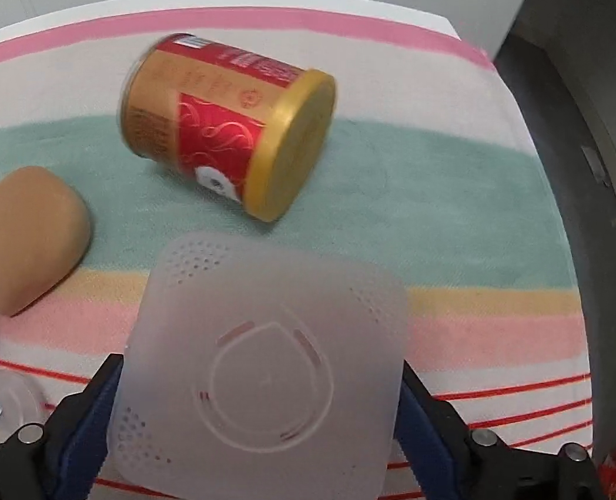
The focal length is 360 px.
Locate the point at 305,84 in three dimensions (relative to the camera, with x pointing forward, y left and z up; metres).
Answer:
(0.101, 0.000, 0.050)

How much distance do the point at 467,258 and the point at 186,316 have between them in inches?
4.61

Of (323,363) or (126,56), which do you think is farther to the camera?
(126,56)

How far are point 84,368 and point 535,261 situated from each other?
202 millimetres

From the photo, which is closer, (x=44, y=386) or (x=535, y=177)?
(x=44, y=386)

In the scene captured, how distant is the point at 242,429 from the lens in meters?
0.09

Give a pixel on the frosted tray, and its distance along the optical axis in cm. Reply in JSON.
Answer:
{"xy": [261, 393], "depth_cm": 9.2}

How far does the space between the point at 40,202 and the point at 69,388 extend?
75 millimetres

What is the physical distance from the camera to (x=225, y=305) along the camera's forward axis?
0.10 metres

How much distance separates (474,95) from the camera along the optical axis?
0.657 ft

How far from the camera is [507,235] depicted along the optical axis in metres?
0.16

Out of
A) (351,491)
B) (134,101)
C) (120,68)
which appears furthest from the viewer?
(120,68)

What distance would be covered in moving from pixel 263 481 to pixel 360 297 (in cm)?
6.1

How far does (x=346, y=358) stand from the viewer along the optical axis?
0.10 m

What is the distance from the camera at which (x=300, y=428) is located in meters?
0.09

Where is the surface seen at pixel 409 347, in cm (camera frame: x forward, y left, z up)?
(12.9, -3.9, -3.6)

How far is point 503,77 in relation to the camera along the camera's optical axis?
1021mm

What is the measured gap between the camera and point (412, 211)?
15.4 centimetres
